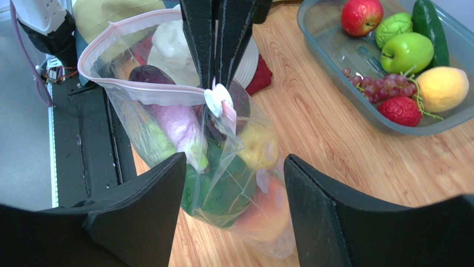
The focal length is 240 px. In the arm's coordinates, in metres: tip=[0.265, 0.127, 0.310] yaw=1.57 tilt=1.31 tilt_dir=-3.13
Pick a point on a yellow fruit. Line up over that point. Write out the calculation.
Yellow fruit: pixel (442, 89)
Spot straight below the gripper: (241, 213)
Gap right in the image ~ 0.347 m
Gap up in the image ~ 0.189 m
Image right, in the arm's axes = (cos(yaw), sin(yaw)) = (cos(1.57), sin(1.57)) = (0.001, 1.000)
Image up, in the arm's axes = (-sin(yaw), cos(yaw)) = (-1.000, 0.001)
Move = gap right * image right + gap up * image up = 0.347 * (0.001, 1.000) + 0.189 * (-1.000, 0.001) = (-0.189, 0.347) m
Goal = tip + move = (0.265, 0.127) + (-0.189, 0.347) = (0.076, 0.474) m
Length of the move = sqrt((-0.189)**2 + 0.347**2) = 0.395 m
Already lined up (within 0.02 m)? 0.395 >= 0.02, so no
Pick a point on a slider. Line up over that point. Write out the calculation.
Slider: pixel (219, 100)
Spot straight below the gripper: (241, 213)
Gap right in the image ~ -0.006 m
Gap up in the image ~ 0.024 m
Image right, in the arm's axes = (cos(yaw), sin(yaw)) = (cos(1.57), sin(1.57)) = (0.001, 1.000)
Image up, in the arm's axes = (-sin(yaw), cos(yaw)) = (-1.000, 0.001)
Move = gap right * image right + gap up * image up = -0.006 * (0.001, 1.000) + 0.024 * (-1.000, 0.001) = (-0.024, -0.006) m
Goal = tip + move = (0.265, 0.127) + (-0.024, -0.006) = (0.241, 0.121) m
Length of the move = sqrt((-0.024)**2 + (-0.006)**2) = 0.025 m
Already lined up (within 0.02 m)? 0.025 >= 0.02, so no
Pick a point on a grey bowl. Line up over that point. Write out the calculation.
Grey bowl: pixel (334, 72)
Spot straight below the gripper: (241, 213)
Gap right in the image ~ 0.184 m
Gap up in the image ~ 0.251 m
Image right, in the arm's axes = (cos(yaw), sin(yaw)) = (cos(1.57), sin(1.57)) = (0.001, 1.000)
Image up, in the arm's axes = (-sin(yaw), cos(yaw)) = (-1.000, 0.001)
Move = gap right * image right + gap up * image up = 0.184 * (0.001, 1.000) + 0.251 * (-1.000, 0.001) = (-0.251, 0.184) m
Goal = tip + move = (0.265, 0.127) + (-0.251, 0.184) = (0.014, 0.311) m
Length of the move = sqrt((-0.251)**2 + 0.184**2) = 0.311 m
Already lined up (within 0.02 m)? 0.311 >= 0.02, so no
